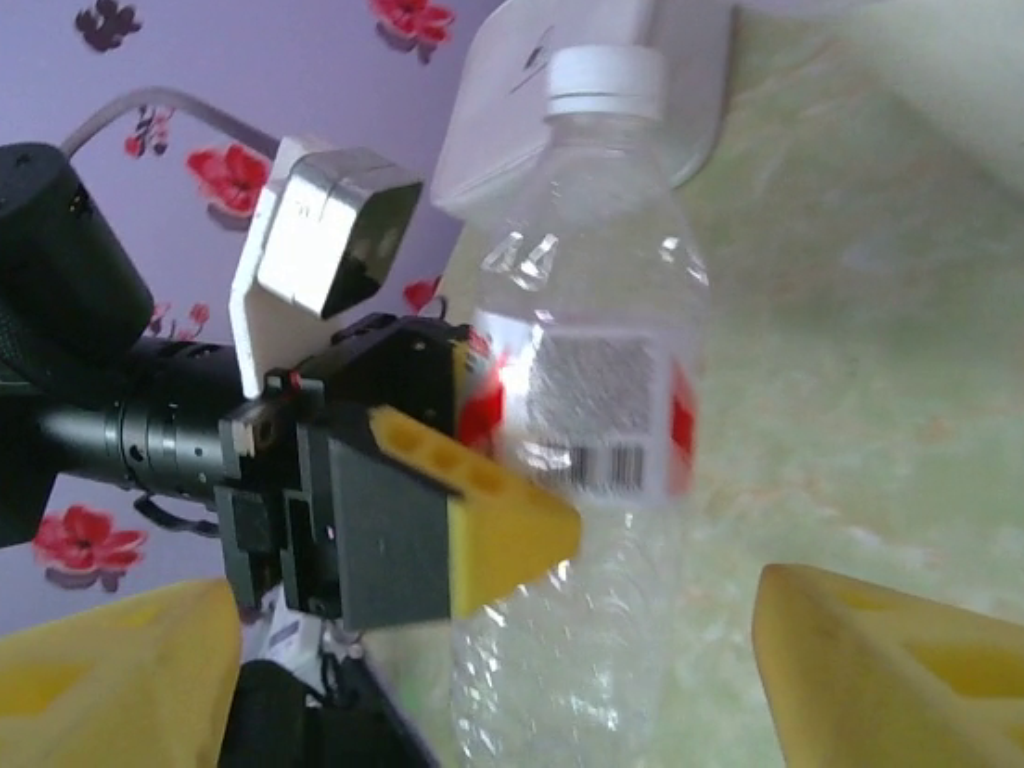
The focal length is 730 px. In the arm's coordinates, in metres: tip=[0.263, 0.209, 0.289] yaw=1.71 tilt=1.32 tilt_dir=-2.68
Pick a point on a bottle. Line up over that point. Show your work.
Bottle: pixel (598, 344)
Where the gripper would land: right of the picture
Error right in the picture ≈ -0.019 m
Error up in the picture ≈ 0.086 m
Picture right, in the arm's axes = (cos(yaw), sin(yaw)) = (cos(1.71), sin(1.71)) = (-0.139, 0.990)
Picture up, in the arm's axes = (-sin(yaw), cos(yaw)) = (-0.990, -0.139)
Move = error right * picture right + error up * picture up = -0.019 * (-0.139, 0.990) + 0.086 * (-0.990, -0.139) = (-0.082, -0.031) m
New position = tip + move = (0.263, 0.209) + (-0.082, -0.031) = (0.181, 0.178) m
Length of the move = sqrt((-0.082)^2 + (-0.031)^2) = 0.088 m
Already lined up (within 0.02 m)? 0.088 >= 0.02, so no
